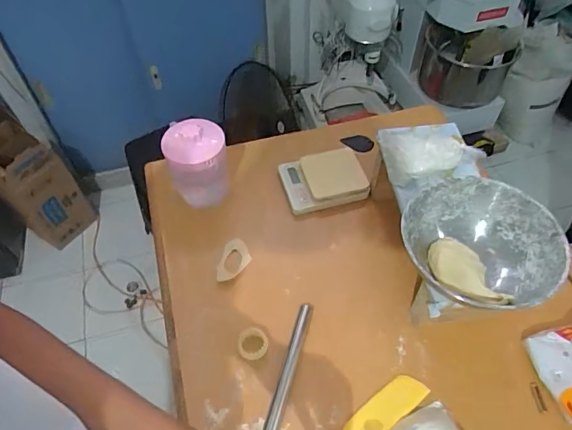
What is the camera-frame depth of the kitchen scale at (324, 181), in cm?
96.3
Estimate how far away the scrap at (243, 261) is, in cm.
85.8
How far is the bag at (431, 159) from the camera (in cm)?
82.4
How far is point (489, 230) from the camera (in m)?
0.617
